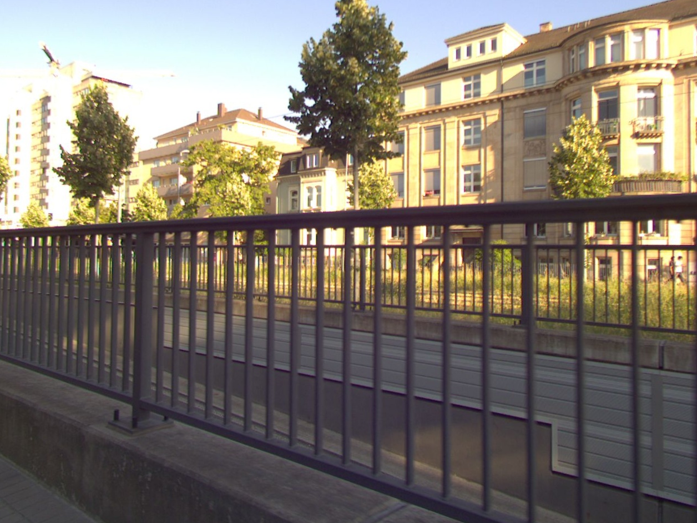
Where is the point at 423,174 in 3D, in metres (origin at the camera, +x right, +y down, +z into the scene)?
(6.32, -7.26, 47.80)

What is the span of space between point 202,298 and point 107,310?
345cm

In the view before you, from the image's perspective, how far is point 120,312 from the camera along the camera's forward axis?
12.2 m

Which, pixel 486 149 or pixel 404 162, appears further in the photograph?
pixel 404 162

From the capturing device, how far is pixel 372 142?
10.4 meters

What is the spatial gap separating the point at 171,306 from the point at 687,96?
36.7 meters

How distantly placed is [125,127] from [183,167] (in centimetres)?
4265

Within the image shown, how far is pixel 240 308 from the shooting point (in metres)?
9.92

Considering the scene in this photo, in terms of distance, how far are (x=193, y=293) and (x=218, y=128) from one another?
52903 mm

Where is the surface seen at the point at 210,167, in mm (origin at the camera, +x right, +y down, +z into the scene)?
(-13811, -9098, 54125)

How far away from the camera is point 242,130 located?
216 feet

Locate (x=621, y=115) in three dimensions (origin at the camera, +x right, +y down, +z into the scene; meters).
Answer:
(17.41, -9.08, 36.36)

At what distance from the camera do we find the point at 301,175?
5442 cm

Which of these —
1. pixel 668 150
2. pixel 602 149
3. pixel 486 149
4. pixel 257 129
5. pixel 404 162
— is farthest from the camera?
pixel 257 129

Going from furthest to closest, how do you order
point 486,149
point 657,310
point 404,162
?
point 404,162 > point 486,149 > point 657,310

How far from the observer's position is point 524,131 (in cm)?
4245

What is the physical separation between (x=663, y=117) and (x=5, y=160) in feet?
123

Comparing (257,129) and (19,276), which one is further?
(257,129)

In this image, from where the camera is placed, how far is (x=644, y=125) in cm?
3638

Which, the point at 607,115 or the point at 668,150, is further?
the point at 607,115

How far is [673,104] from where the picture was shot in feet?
119

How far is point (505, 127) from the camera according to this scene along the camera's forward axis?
141 ft

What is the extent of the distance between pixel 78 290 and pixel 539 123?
3667 centimetres
